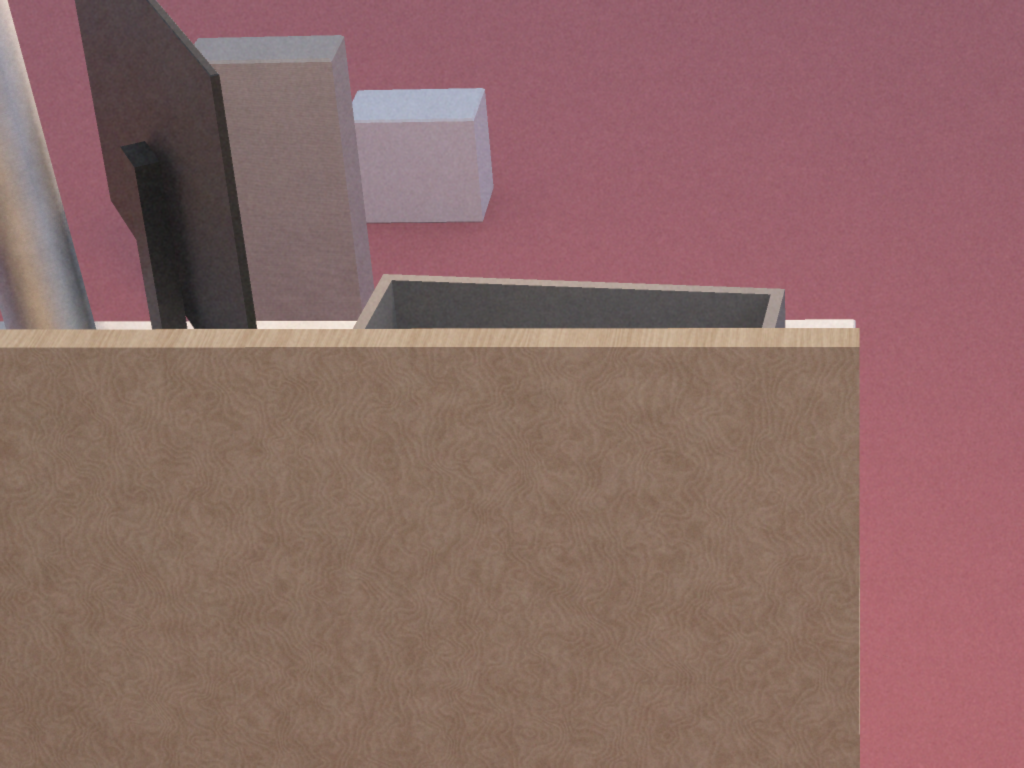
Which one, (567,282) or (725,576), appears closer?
(725,576)

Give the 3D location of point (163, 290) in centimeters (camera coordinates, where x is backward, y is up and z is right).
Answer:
(-227.4, 9.1, -33.9)

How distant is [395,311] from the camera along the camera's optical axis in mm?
2331

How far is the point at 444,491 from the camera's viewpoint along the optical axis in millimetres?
1284

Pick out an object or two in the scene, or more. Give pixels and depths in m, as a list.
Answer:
- monitor (168, 163): 2.182 m

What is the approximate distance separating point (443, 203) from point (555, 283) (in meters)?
1.909

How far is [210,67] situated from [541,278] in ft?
6.801

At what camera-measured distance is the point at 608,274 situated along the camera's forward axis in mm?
3974

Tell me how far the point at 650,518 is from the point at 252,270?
232.1 centimetres

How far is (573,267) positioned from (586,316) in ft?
5.663

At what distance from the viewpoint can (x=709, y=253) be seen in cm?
401.3

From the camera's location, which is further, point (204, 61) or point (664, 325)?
point (664, 325)

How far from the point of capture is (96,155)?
4.568m

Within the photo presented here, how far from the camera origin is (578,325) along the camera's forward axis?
7.522 ft

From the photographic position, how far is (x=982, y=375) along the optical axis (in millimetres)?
3593

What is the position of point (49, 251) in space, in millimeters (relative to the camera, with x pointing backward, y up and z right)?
(-1956, 111, -387)

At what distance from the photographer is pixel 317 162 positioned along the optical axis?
3427 mm

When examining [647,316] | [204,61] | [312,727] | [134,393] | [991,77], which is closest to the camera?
[134,393]
